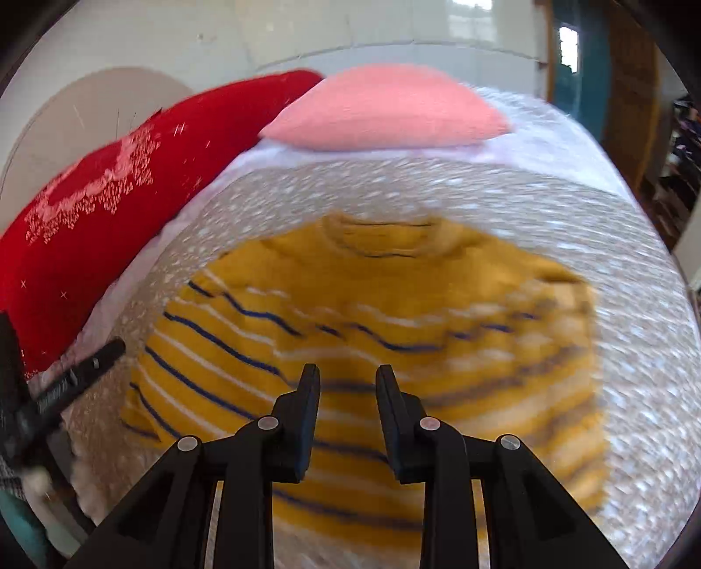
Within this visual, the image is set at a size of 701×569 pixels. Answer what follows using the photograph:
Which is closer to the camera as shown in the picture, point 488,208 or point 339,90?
point 488,208

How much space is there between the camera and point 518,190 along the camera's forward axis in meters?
0.323

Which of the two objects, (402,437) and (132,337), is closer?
(402,437)

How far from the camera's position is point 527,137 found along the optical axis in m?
0.452

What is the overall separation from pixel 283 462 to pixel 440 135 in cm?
51.2

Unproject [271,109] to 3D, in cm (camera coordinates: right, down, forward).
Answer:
(-23.8, -61.3, 67.5)

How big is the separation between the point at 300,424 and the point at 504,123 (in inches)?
19.53

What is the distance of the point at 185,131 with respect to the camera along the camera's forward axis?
43.8 cm

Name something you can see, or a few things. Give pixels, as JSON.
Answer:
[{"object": "yellow striped shirt", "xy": [372, 333]}]

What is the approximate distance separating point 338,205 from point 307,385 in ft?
1.024

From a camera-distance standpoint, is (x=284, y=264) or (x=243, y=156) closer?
(x=284, y=264)

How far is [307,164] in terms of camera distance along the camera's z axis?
1.533ft

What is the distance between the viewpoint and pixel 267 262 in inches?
10.97

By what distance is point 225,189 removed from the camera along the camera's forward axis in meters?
0.484

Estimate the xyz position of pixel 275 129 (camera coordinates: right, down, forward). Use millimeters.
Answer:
(-139, -338, 440)

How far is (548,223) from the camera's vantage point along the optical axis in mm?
274

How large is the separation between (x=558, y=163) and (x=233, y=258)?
620mm

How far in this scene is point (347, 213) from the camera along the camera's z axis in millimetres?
345
